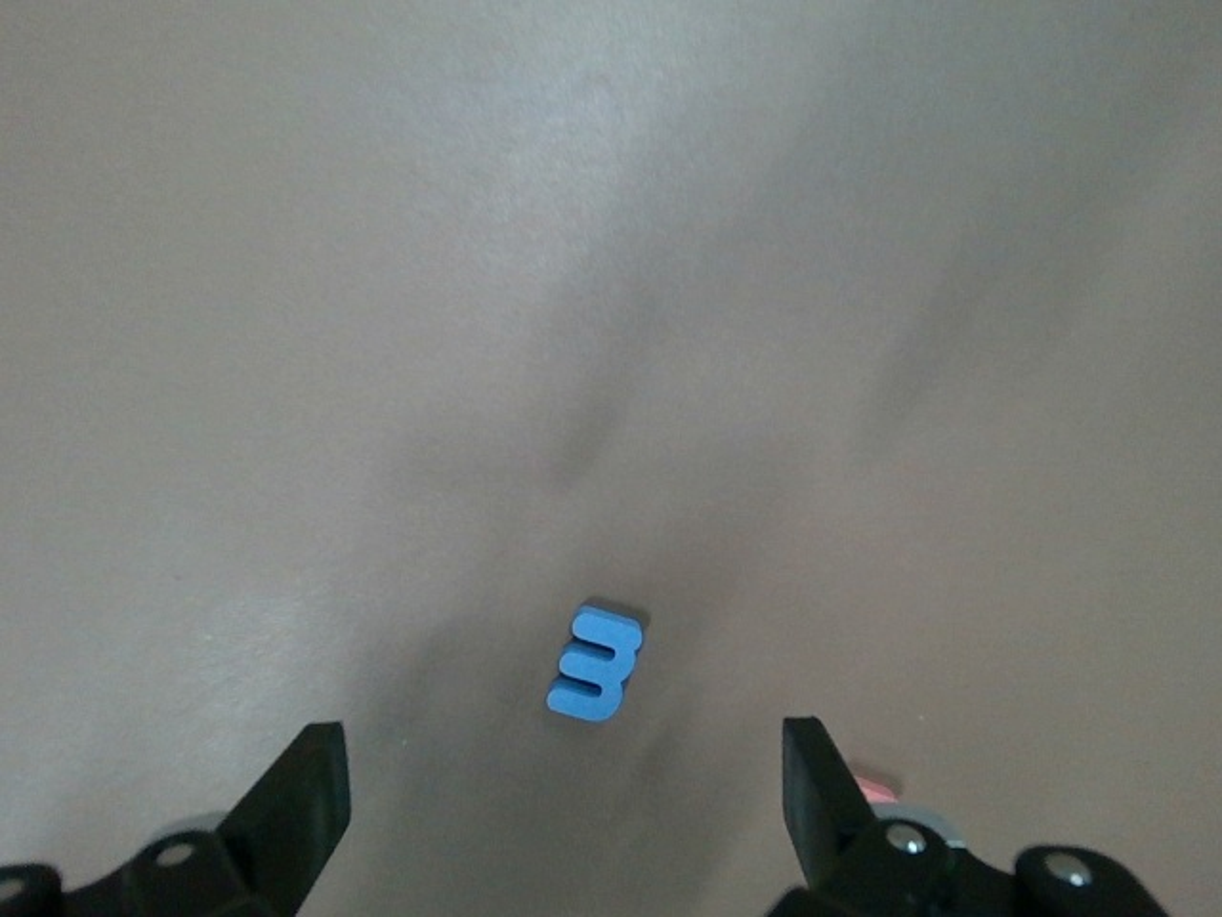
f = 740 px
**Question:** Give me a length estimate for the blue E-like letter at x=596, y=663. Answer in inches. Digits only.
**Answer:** 1.5

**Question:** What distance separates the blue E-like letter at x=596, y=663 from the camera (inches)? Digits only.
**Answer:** 9.6

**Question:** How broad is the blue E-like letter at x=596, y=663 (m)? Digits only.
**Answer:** 0.023

